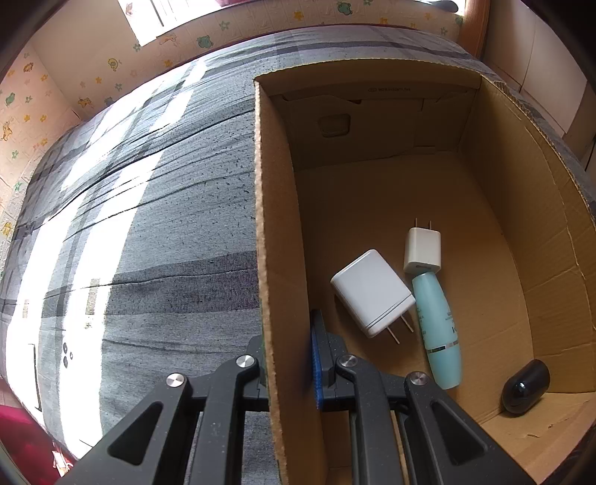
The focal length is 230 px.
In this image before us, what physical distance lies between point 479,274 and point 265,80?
24.0 centimetres

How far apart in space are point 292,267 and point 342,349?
0.04m

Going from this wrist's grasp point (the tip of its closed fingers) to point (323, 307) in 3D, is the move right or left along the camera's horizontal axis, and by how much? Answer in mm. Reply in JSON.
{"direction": "right", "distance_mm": 23}

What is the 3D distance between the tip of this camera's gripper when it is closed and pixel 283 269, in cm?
5.3

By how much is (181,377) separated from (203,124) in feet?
1.28

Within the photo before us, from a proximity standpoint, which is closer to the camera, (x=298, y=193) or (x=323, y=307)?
(x=323, y=307)

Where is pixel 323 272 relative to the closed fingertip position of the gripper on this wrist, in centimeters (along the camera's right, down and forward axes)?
(2.4, -2.4, 5.2)

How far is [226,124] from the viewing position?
0.30 metres

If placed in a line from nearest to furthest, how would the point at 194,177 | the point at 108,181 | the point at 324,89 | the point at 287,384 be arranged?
the point at 287,384, the point at 324,89, the point at 194,177, the point at 108,181

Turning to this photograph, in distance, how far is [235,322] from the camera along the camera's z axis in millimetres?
181

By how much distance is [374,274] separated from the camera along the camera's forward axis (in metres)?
0.15

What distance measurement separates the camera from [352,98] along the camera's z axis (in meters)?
0.15

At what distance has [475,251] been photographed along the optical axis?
0.16m

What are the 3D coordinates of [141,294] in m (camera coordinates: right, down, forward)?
(-0.170, 0.040, 0.212)

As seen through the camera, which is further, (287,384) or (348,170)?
(348,170)

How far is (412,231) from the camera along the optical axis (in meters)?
0.16

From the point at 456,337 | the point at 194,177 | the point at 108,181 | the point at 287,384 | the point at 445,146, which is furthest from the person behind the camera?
the point at 108,181

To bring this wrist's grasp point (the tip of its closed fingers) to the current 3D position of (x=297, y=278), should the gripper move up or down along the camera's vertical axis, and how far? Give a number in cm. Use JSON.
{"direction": "up", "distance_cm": 2.6}

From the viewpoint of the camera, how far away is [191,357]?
0.17 meters

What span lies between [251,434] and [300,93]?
270mm

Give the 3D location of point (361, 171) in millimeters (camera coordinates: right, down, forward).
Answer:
(68, -88, 215)

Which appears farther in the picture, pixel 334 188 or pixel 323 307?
pixel 334 188

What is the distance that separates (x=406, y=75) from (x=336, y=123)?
0.266ft

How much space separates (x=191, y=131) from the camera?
326 millimetres

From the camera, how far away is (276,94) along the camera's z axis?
0.15 m

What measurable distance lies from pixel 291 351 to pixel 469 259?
18.1 centimetres

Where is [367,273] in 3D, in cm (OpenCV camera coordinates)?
(5.0, 1.0, 15.1)
